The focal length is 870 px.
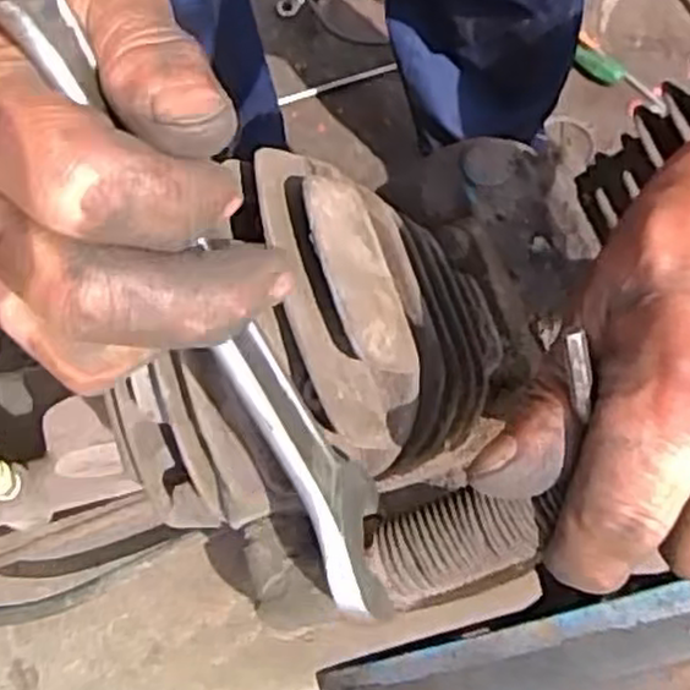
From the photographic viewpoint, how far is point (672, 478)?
21.2 cm

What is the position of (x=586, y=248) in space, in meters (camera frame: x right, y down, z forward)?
(0.100, -0.042, 0.387)

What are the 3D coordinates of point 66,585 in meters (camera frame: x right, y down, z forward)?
(-0.181, 0.155, 0.554)

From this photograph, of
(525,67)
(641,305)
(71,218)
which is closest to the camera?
(71,218)

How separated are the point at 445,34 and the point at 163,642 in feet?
2.107

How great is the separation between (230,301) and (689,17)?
1298mm

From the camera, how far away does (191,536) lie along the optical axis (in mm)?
545

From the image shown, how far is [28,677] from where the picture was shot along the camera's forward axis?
0.557 m

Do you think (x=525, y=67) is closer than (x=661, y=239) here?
No

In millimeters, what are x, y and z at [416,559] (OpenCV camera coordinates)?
(19, 59, 251)

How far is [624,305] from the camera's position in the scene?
21.9 centimetres

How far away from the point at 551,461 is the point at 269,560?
0.310 feet

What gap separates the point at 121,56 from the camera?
0.585 feet

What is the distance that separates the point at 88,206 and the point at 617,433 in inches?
5.11

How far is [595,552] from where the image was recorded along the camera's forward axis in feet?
0.740

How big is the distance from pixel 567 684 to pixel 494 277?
0.518ft

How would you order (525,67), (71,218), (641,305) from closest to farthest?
(71,218)
(641,305)
(525,67)

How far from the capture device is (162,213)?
0.175 meters

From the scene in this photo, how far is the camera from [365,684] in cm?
34.4

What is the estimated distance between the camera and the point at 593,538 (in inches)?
8.74

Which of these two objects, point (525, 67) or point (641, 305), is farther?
point (525, 67)

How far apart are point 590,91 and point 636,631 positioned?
1.088 m

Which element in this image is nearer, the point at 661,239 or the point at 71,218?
the point at 71,218
